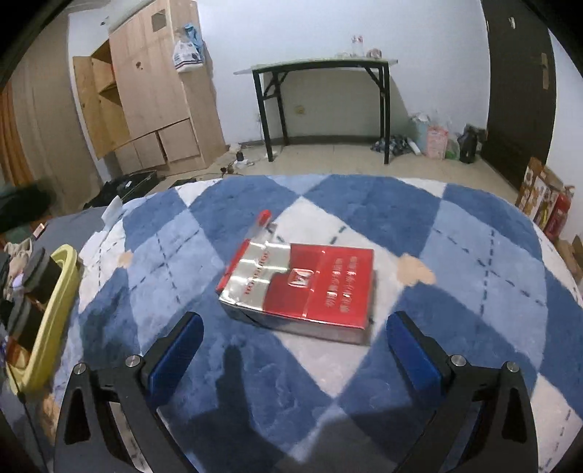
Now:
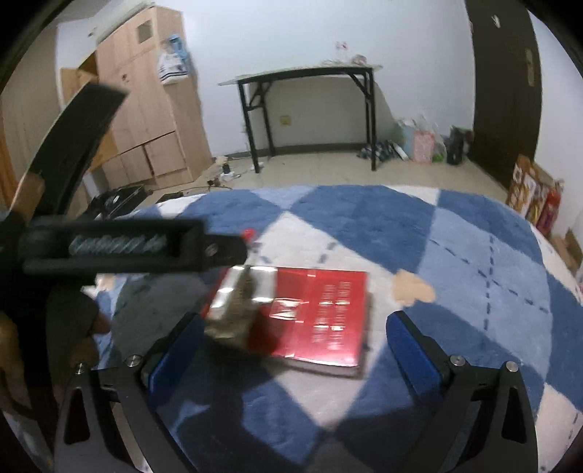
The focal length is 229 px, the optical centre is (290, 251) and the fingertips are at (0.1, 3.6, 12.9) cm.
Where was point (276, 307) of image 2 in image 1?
[291, 276]
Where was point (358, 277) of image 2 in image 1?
[366, 253]
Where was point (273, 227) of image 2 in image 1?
[287, 211]
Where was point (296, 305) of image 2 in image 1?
[309, 275]
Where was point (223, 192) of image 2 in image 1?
[239, 177]
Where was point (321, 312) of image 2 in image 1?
[333, 281]
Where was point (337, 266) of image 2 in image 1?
[347, 245]
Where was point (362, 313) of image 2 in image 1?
[365, 285]
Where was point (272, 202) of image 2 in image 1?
[287, 188]
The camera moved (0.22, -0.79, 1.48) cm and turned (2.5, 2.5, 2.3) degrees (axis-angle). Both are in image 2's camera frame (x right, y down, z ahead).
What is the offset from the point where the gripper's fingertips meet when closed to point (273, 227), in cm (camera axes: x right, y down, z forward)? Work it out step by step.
Same point in image 1: (287, 211)
Lens distortion: small
Without the rotation = (287, 211) rotated by (-2.5, -2.5, -2.3) degrees = (276, 222)
Shift in y = 222 − 227 = -5 px, too small to triangulate
Depth ≈ 21.1 cm
Right of the camera = (x − centre x) × depth ÷ focal length = (273 − 290) × 21.1 ÷ 229 = -1.6 cm
Down from the camera = (y − centre y) × depth ÷ focal length = (227 − 251) × 21.1 ÷ 229 = -2.2 cm
Offset = (right, down, depth) − fingertips = (-1.6, -2.2, 21.1) − (0.1, 3.6, 12.9) = (-1.7, -5.8, 8.2) cm
If I closed now, would that point be between the fingertips? no
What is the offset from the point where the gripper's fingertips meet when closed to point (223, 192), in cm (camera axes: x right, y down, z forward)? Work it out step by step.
Same point in image 1: (239, 177)
Lens distortion: small
Without the rotation = (239, 177) rotated by (-2.5, -2.5, -2.3) degrees = (226, 189)
Shift in x = 226 − 223 = 3 px, too small to triangulate
Depth ≈ 27.5 cm
Right of the camera ≈ -8.5 cm
Down from the camera ≈ -7.5 cm
Offset = (right, down, depth) − fingertips = (-8.5, -7.5, 27.5) − (0.1, 3.6, 12.9) = (-8.6, -11.1, 14.6) cm
If I closed now, would that point be between the fingertips? no
